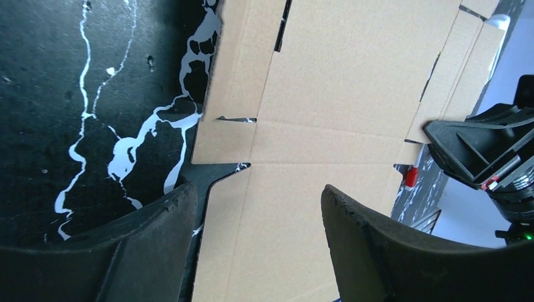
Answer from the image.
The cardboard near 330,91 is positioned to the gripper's right.
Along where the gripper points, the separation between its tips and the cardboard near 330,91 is 7.7 cm.
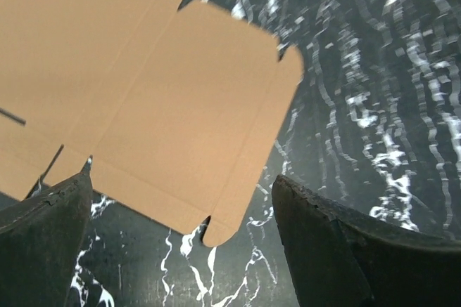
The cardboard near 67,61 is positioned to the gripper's left.
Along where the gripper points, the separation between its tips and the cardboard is 18.4 cm.
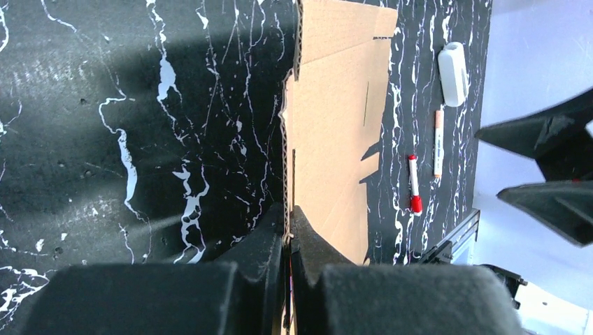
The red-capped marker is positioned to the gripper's right.
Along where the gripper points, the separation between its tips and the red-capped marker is 20.2 cm.
